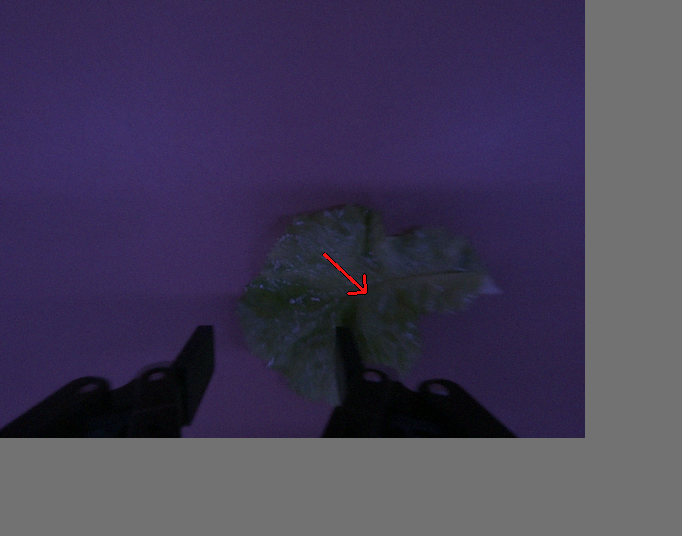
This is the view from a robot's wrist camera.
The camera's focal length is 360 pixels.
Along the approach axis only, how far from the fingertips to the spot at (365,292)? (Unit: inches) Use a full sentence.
The along-axis distance from the fingertips to the spot at (365,292) works out to 1.3 inches.
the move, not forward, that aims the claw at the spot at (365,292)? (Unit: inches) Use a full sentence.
To aim the arm at the spot at (365,292), jog it 1.9 inches to the right and 0.8 inches up.
